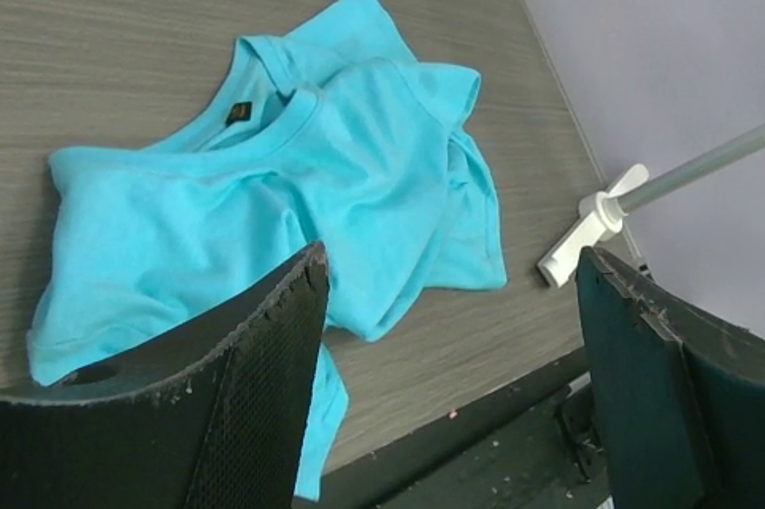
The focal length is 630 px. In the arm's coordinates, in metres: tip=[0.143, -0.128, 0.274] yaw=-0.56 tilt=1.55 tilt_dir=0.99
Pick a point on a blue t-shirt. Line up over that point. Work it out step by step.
Blue t-shirt: at (329, 138)
Where the gripper would land: (75, 460)
Offset right in the picture ≈ 0.076 m
Offset up in the picture ≈ 0.222 m
Picture right, in the arm's axes = (cos(yaw), sin(yaw)) = (cos(-0.56), sin(-0.56)) = (0.847, -0.531)
Picture up, in the arm's axes = (-sin(yaw), cos(yaw)) = (0.531, 0.847)
Move = offset right · picture right + offset up · picture up = 0.076 · (0.847, -0.531) + 0.222 · (0.531, 0.847) = (0.182, 0.148) m
Target = tip + move = (0.143, -0.128) + (0.182, 0.148) = (0.325, 0.020) m
Distance to move = √(0.182² + 0.148²) = 0.235 m
Lined up to begin with (within 0.02 m)? 0.235 ≥ 0.02, so no
